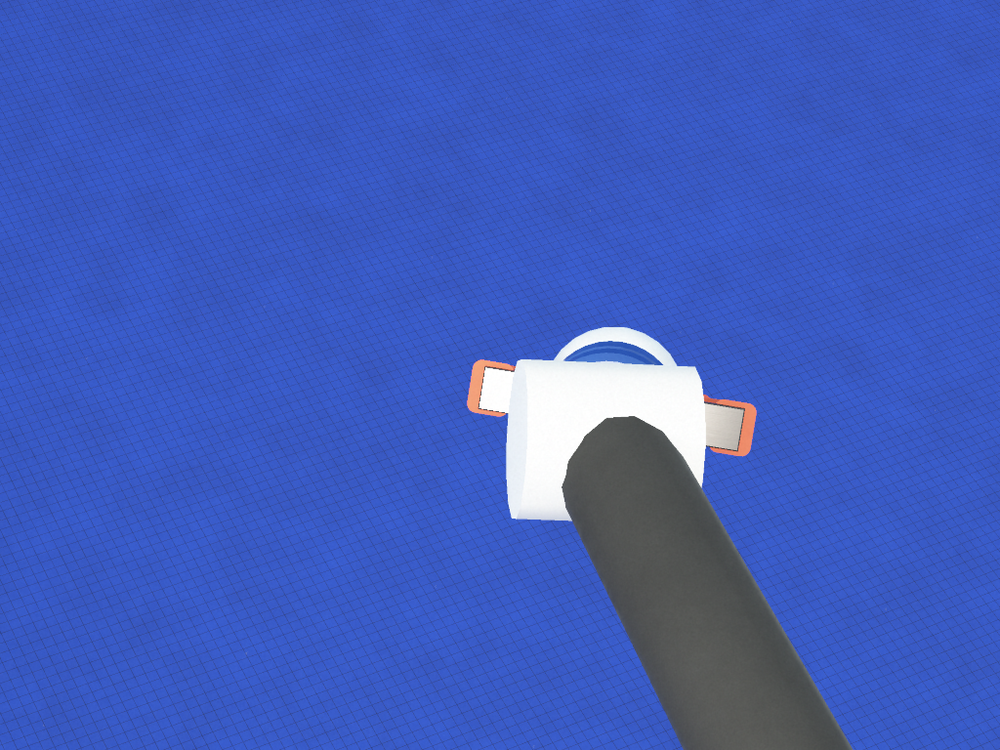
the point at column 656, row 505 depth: 78.4 cm
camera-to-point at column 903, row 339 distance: 261.0 cm
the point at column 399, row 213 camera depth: 264.6 cm
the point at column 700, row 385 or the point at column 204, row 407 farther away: the point at column 204, row 407
